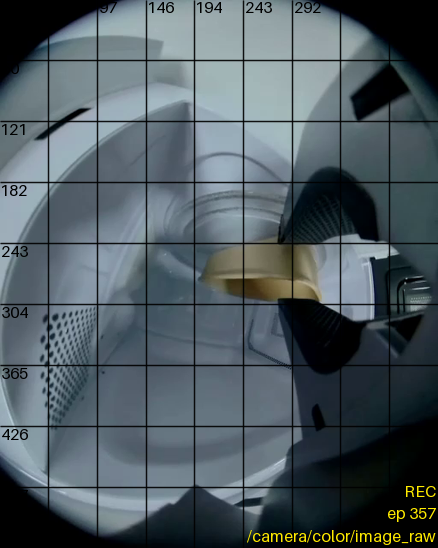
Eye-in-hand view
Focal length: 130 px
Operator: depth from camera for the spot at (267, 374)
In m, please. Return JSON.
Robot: {"answer_m": 0.42}
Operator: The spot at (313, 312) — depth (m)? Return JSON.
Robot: {"answer_m": 0.07}
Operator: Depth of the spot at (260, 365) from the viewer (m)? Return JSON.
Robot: {"answer_m": 0.41}
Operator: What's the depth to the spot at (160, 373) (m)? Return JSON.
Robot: {"answer_m": 0.28}
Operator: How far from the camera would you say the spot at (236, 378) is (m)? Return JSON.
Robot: {"answer_m": 0.37}
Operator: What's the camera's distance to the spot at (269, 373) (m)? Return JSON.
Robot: {"answer_m": 0.42}
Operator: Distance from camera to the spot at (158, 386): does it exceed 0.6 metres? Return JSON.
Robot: {"answer": false}
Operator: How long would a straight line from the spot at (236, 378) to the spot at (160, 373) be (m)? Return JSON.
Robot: {"answer_m": 0.25}
